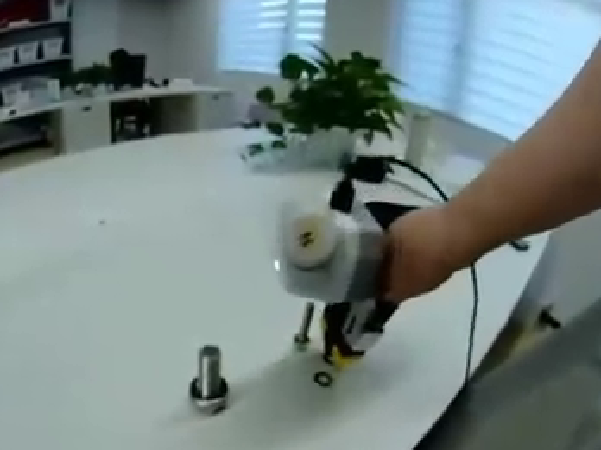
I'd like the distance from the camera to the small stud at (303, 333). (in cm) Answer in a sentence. It's 38.2 centimeters away.
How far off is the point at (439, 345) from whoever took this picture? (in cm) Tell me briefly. 43.7 centimeters, roughly.
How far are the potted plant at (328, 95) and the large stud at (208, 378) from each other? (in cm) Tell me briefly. Around 85.8 centimeters, point to point.
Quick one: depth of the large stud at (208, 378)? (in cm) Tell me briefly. 28.2 centimeters from the camera.
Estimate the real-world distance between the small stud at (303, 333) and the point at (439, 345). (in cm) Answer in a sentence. That's roughly 19.3 centimeters.
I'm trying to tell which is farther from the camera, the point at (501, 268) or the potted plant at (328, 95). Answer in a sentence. It's the potted plant at (328, 95).
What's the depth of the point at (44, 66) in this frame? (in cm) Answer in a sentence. Its depth is about 403.5 centimeters.
